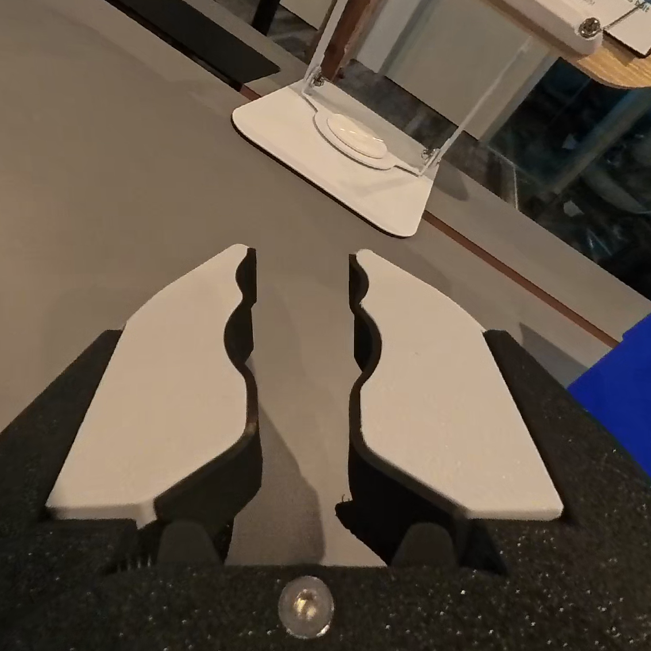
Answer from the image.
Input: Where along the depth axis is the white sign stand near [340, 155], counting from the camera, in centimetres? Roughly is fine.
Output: About 38 centimetres.
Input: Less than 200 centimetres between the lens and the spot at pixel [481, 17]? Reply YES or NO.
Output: NO.
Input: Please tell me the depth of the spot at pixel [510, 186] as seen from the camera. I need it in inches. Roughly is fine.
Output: It's about 124 inches away.
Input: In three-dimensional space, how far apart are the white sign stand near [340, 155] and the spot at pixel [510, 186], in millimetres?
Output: Straight line: 3160 millimetres.
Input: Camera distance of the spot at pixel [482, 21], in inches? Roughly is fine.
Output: 122 inches from the camera.
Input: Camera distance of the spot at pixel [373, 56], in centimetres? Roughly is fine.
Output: That's 335 centimetres.
